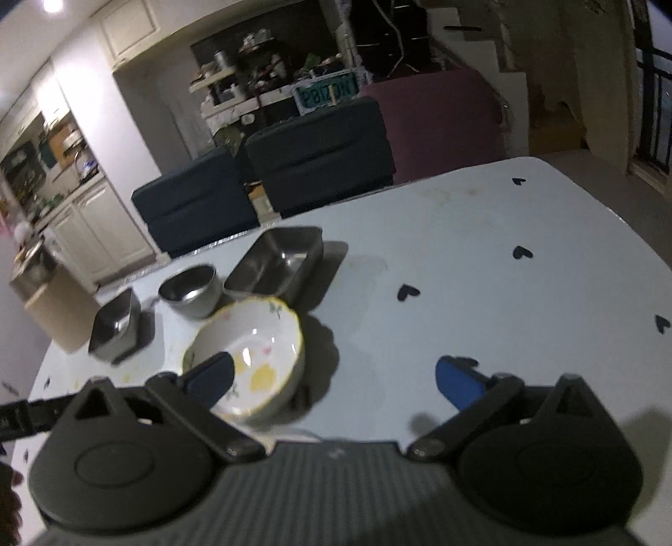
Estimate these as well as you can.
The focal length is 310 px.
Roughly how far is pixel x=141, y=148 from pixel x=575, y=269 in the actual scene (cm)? roughly 221.9 cm
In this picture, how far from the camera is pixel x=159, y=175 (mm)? Somewhere near 1763 mm.
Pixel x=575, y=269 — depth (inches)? About 12.4 in from the camera.
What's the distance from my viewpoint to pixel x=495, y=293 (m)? Somewhere near 0.332 m.
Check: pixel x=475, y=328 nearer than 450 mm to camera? Yes
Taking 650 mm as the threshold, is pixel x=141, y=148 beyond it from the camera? Yes
